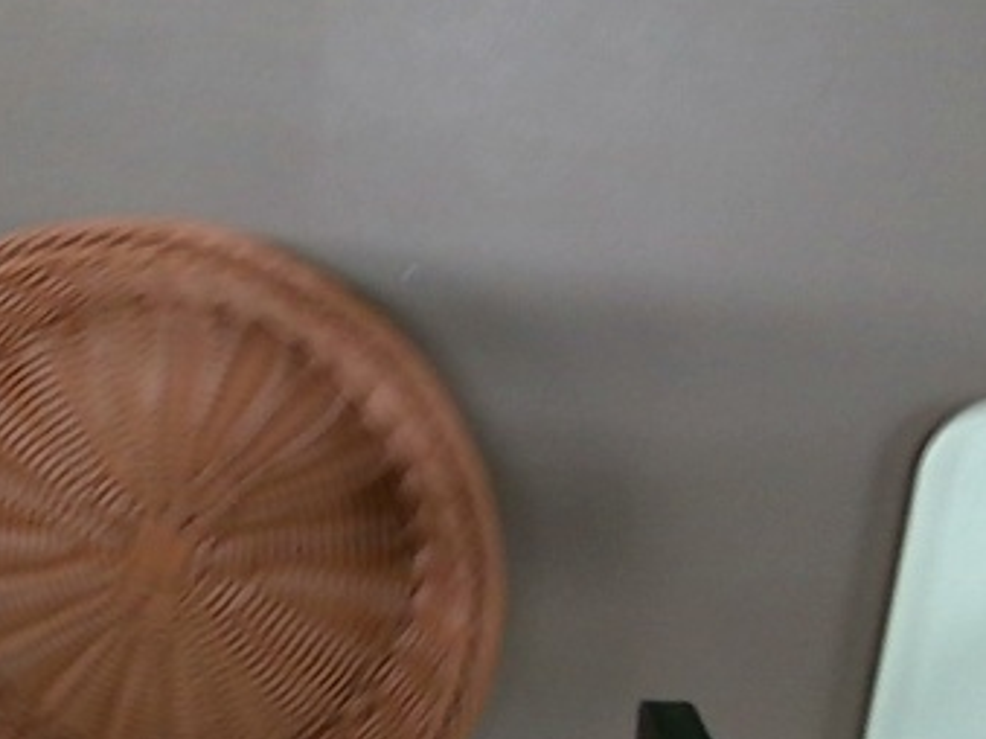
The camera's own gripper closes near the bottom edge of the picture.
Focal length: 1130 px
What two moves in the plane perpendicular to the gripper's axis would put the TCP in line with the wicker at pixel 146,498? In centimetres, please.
Move 9.7 cm to the left and 6.6 cm down.
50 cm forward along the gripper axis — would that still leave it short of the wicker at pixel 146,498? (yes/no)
No
